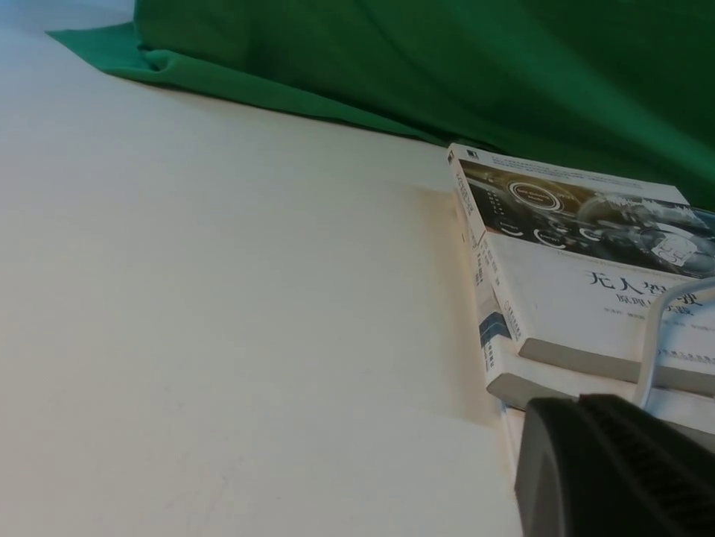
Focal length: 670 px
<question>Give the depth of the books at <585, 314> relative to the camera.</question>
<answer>It's 35.9 centimetres away.</answer>
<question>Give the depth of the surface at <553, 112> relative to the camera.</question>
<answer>It's 58.6 centimetres away.</answer>
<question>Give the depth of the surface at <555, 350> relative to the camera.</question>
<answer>It's 32.9 centimetres away.</answer>
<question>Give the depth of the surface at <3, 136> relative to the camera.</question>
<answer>It's 44.7 centimetres away.</answer>
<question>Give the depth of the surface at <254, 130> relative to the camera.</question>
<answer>It's 55.6 centimetres away.</answer>
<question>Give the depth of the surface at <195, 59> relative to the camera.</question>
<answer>It's 56.5 centimetres away.</answer>
